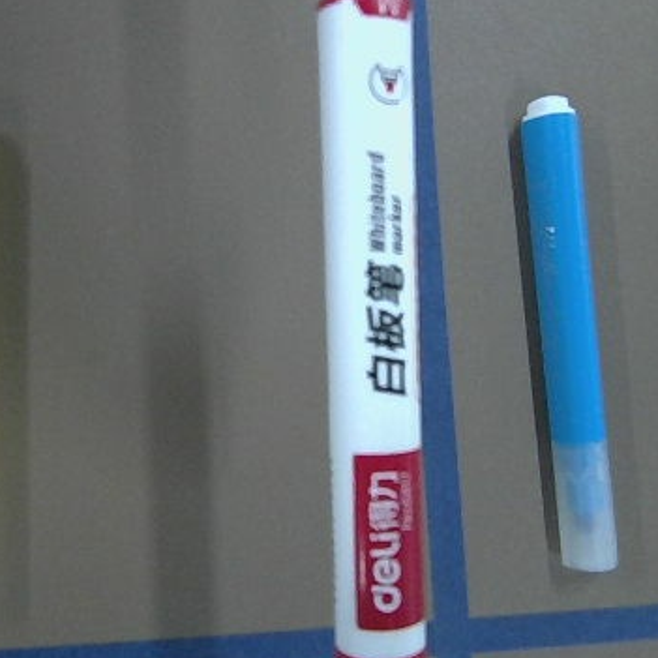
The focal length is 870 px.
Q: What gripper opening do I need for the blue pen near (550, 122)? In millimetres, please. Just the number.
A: 16
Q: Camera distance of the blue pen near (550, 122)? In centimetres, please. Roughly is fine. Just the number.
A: 26
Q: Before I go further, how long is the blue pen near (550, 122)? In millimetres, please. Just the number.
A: 144
